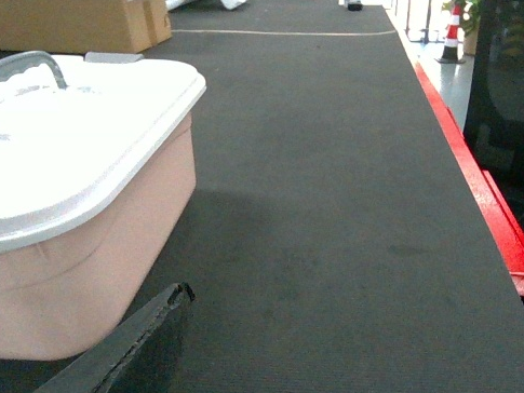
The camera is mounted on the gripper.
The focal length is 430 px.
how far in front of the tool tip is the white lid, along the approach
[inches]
8.3 inches.
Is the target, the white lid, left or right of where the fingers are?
Left.
